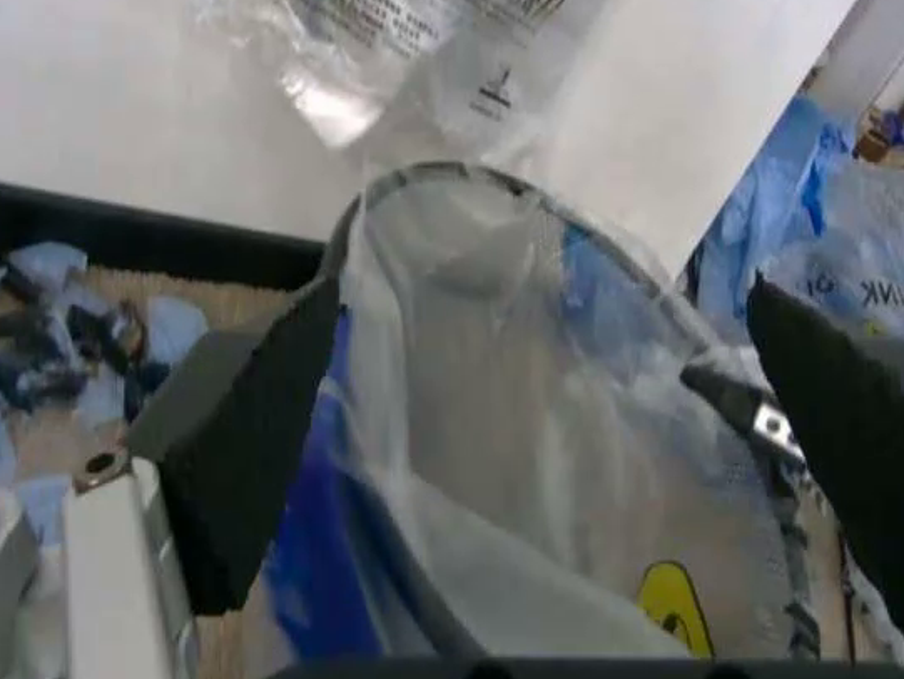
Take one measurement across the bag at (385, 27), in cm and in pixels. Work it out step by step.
Real size ≈ 29.9 cm
Edges: (221, 27), (589, 27)
Size in the image = 589 − 221 = 368 px
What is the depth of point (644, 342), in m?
0.31
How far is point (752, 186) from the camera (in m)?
0.96
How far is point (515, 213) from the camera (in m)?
0.30
